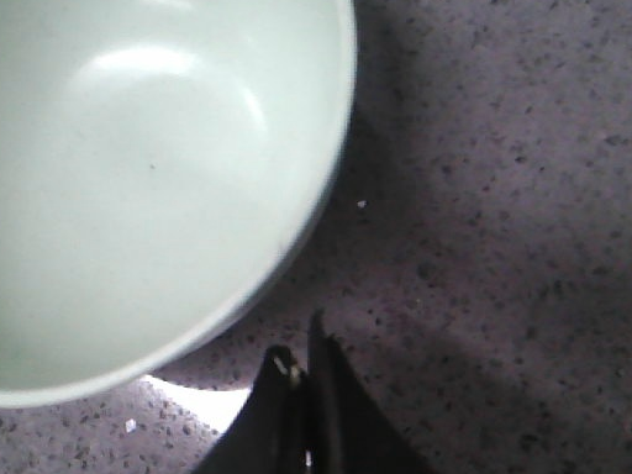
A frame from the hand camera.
Quick one: depth of point (554, 103) (mm)? Use a full sentence.
The camera sees point (554, 103) at a depth of 164 millimetres.
Depth comparison between point (62, 259) and point (105, 346): which is farther? Use a full sentence.
For point (62, 259) versus point (105, 346), the deeper object is point (62, 259).
depth of point (163, 270)
Use mm. Use a full sentence.
The camera sees point (163, 270) at a depth of 167 millimetres.
Guess how far point (336, 98) is from the lens. Use mm. Use a full sentence.
The camera depth at point (336, 98) is 114 millimetres.
Is point (588, 89) out past 110 millimetres from the camera? Yes or no?
Yes.
What's the z-distance of point (591, 45) from the camera (mm)? Use a full sentence.
The estimated depth of point (591, 45) from the camera is 166 millimetres.
How far from point (554, 103) is point (62, 259) (mm)? Use a full sentence.
The distance of point (62, 259) from point (554, 103) is about 140 millimetres.
